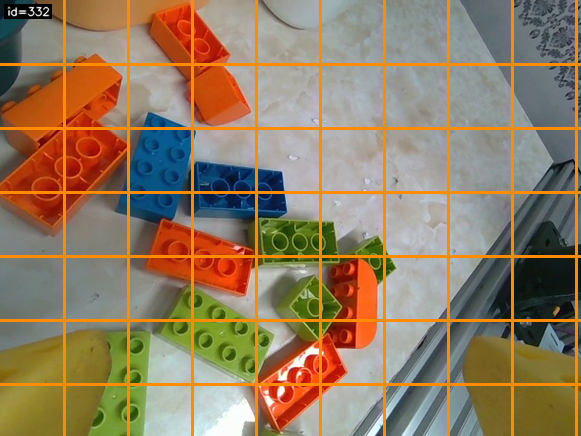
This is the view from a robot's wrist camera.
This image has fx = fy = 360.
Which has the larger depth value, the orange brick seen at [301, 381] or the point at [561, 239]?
point at [561, 239]
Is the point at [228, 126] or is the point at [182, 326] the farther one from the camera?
point at [228, 126]
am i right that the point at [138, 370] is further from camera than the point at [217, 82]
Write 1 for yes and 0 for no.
0
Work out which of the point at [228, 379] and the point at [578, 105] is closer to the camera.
point at [228, 379]
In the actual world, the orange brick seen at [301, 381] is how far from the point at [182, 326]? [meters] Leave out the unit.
0.093
